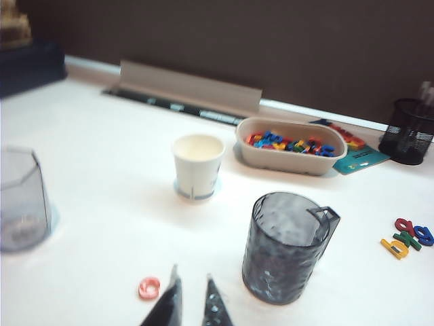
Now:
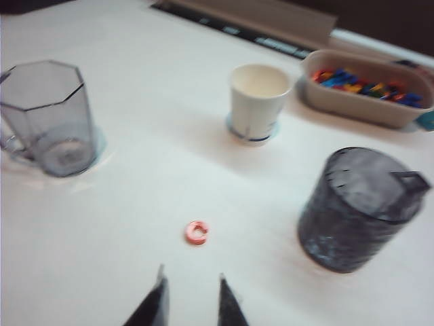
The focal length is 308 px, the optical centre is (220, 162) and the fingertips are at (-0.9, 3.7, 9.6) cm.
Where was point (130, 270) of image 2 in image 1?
out of view
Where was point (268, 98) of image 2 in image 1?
[205, 161]
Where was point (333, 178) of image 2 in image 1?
[265, 220]
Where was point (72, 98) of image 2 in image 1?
[28, 180]
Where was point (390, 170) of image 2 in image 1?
[306, 208]
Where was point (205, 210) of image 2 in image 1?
[156, 266]
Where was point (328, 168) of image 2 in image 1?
[257, 211]
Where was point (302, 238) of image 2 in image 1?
[245, 279]
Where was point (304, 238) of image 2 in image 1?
[246, 278]
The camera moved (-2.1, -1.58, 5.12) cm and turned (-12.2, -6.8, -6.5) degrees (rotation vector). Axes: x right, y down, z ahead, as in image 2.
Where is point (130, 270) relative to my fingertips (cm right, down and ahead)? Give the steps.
Match in image 1: out of view, so can't triangulate
Depth by eye ≈ 27.8 cm
Right of the camera = (x − centre x) × depth / focal length = (130 − 220) × 27.8 / 308 = -8.1 cm
Down from the camera = (y − centre y) × depth / focal length = (270 − 162) × 27.8 / 308 = 9.7 cm
Offset = (right, down, depth) − fingertips = (-8.1, 9.7, 27.8) − (-0.9, 3.7, 9.6) = (-7.2, 6.0, 18.2) cm
If I closed now, would that point be between the fingertips? no
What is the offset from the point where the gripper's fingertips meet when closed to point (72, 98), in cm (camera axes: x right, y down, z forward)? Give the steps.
Match in image 1: (28, 180)
Lens distortion: small
With the camera's turn undone = (28, 180) rotated by (12.2, 6.8, 6.5) degrees = (76, 96)
Disparity in x = 76 − 72 = 4 px, too small to triangulate
Depth by eye ≈ 27.8 cm
Right of the camera = (x − centre x) × depth / focal length = (72 − 220) × 27.8 / 308 = -13.4 cm
Down from the camera = (y − centre y) × depth / focal length = (98 − 162) × 27.8 / 308 = -5.8 cm
Offset = (right, down, depth) − fingertips = (-13.4, -5.8, 27.8) − (-0.9, 3.7, 9.6) = (-12.5, -9.5, 18.2) cm
If I closed now, would that point be between the fingertips? no
